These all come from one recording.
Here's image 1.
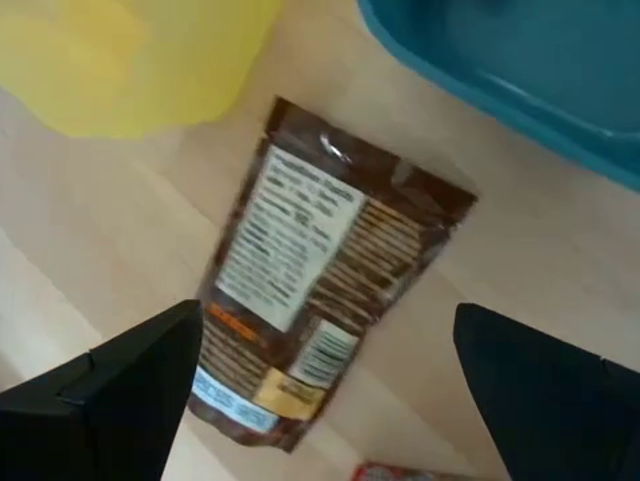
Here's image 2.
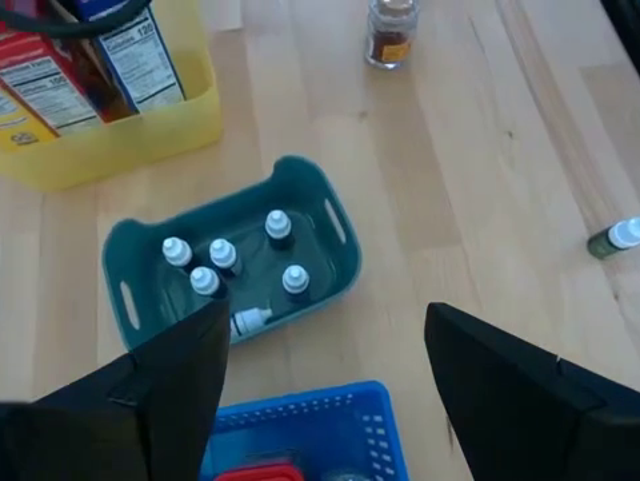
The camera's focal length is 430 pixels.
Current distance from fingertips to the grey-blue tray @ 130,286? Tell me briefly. Approximately 214 mm.
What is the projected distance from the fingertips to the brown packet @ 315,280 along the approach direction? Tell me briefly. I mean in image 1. Roughly 57 mm ahead of the tips.
